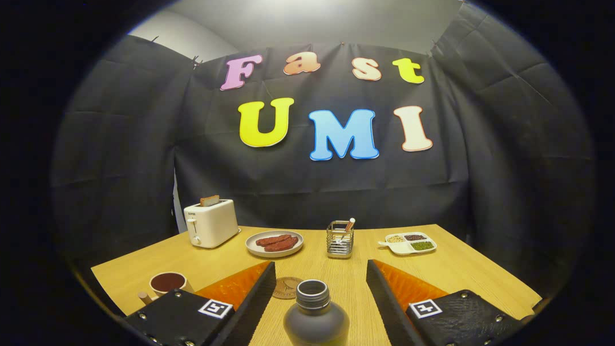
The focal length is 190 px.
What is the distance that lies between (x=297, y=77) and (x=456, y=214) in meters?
1.180

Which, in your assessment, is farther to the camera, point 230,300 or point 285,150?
point 285,150

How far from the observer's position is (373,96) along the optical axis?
2.798ft

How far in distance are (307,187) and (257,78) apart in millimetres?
833

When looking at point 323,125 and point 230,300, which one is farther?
point 323,125

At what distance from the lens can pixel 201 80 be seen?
43.09 inches

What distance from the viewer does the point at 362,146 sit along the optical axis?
838 mm

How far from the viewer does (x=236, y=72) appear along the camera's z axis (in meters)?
1.042

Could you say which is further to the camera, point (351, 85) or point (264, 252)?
point (351, 85)

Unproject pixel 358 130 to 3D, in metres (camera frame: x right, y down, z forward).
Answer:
(0.238, -0.238, 0.849)

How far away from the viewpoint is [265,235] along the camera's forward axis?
25.48 inches

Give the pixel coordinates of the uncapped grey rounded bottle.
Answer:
(316,325)

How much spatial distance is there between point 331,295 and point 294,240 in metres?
0.290

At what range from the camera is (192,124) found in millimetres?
1067

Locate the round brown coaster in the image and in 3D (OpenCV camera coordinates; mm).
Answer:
(286, 288), at (-53, 287, 333)

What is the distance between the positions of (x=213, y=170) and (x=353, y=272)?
3.133ft

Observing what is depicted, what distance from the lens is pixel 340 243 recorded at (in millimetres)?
493

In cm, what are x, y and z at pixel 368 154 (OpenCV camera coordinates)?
(28.0, -10.1, 82.8)

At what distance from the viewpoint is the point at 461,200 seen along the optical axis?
65.3cm
